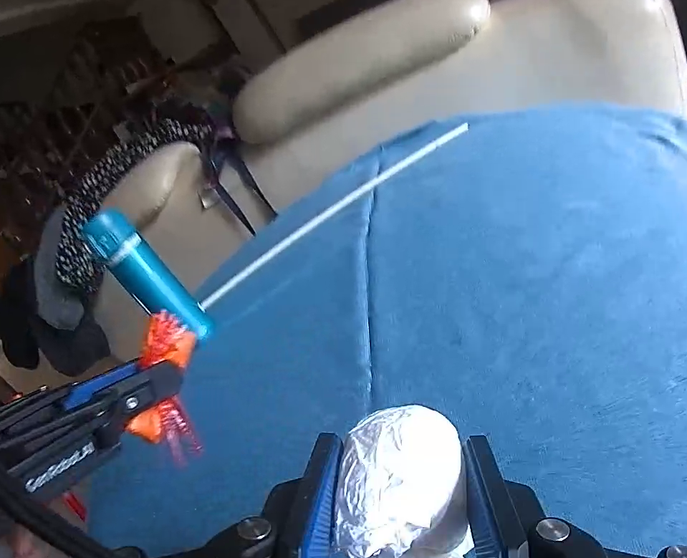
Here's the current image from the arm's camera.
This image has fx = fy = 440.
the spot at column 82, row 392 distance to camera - 20 centimeters
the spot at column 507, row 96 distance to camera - 70 centimeters
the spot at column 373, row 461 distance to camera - 10 centimeters
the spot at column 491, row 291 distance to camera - 35 centimeters
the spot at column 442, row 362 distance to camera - 32 centimeters
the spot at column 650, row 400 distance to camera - 20 centimeters
